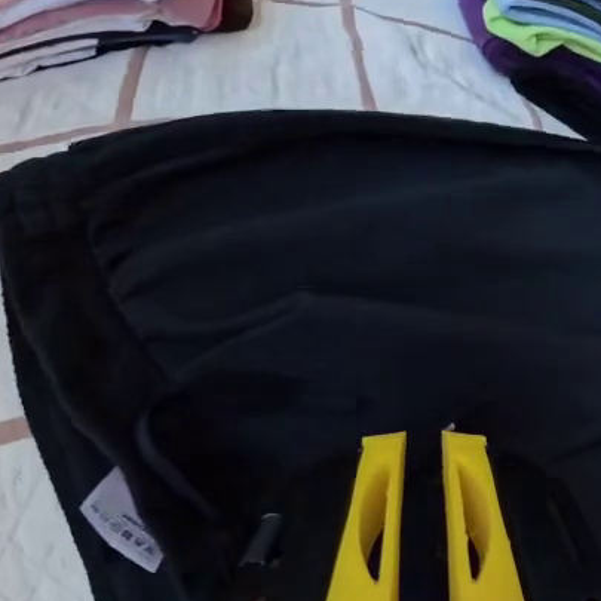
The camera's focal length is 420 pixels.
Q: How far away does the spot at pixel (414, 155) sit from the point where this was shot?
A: around 28.4 cm
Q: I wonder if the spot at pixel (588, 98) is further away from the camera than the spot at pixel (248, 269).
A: yep
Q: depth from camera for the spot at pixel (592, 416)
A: around 21.4 cm
